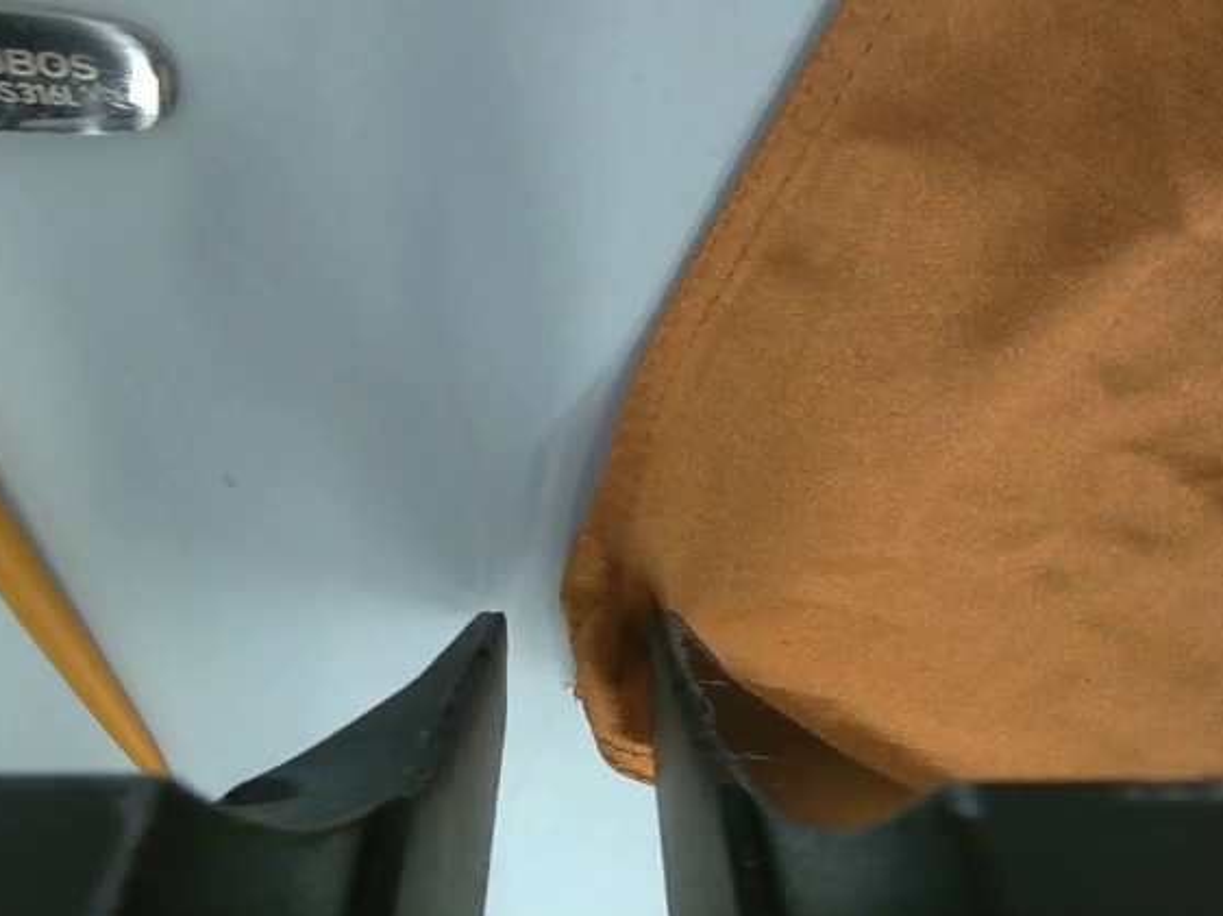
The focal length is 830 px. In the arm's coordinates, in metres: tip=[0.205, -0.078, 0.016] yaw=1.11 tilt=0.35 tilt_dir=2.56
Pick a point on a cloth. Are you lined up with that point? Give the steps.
Cloth: pixel (941, 462)
Going straight down, the gripper lands at: (562, 614)
Offset right in the image ~ 0.064 m
Offset up in the image ~ 0.032 m
Image right, in the arm's axes = (cos(yaw), sin(yaw)) = (cos(1.11), sin(1.11)) = (0.445, 0.896)
Image up, in the arm's axes = (-sin(yaw), cos(yaw)) = (-0.896, 0.445)
Move = offset right * image right + offset up * image up = 0.064 * (0.445, 0.896) + 0.032 * (-0.896, 0.445) = (0.000, 0.072) m
Goal = tip + move = (0.205, -0.078) + (0.000, 0.072) = (0.205, -0.006) m
Distance to move = sqrt(0.000**2 + 0.072**2) = 0.072 m
Lined up (within 0.02 m)? 0.072 >= 0.02, so no
